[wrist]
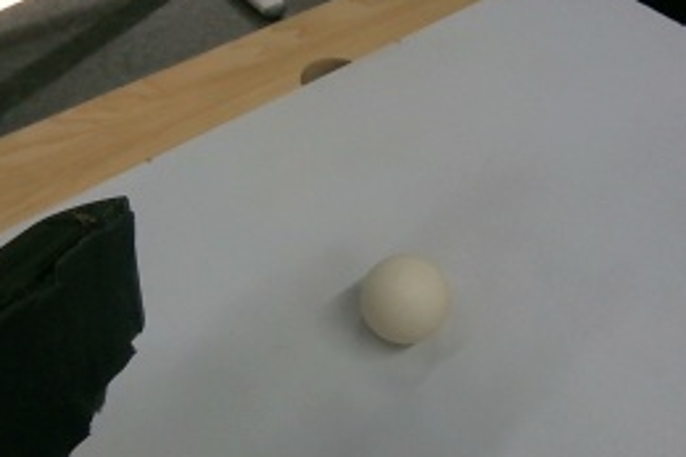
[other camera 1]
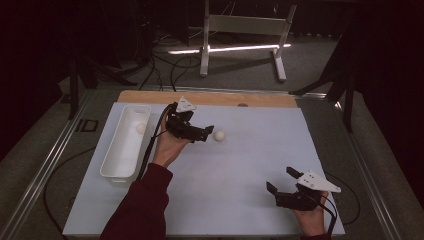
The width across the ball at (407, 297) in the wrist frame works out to 4.1 centimetres.
